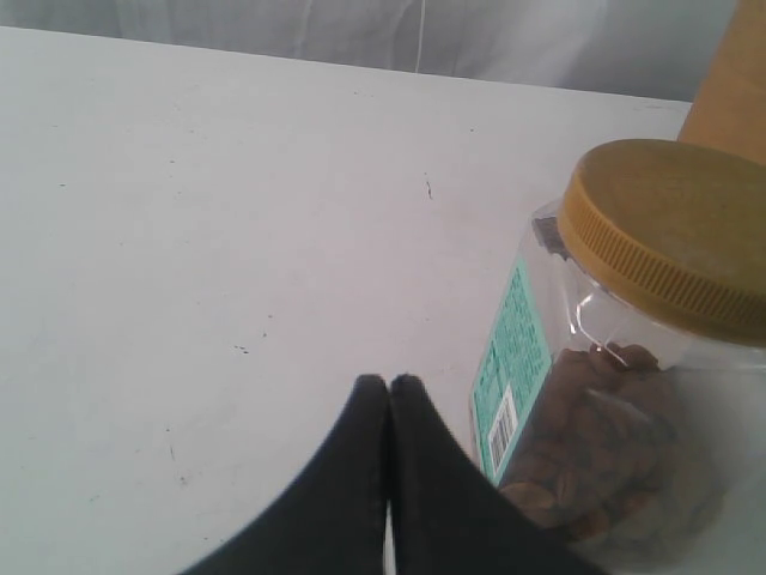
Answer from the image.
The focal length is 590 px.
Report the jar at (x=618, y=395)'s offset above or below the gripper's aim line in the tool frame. It's 3 centimeters down in the gripper's frame.
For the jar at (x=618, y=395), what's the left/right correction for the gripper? That's 7 centimeters right.
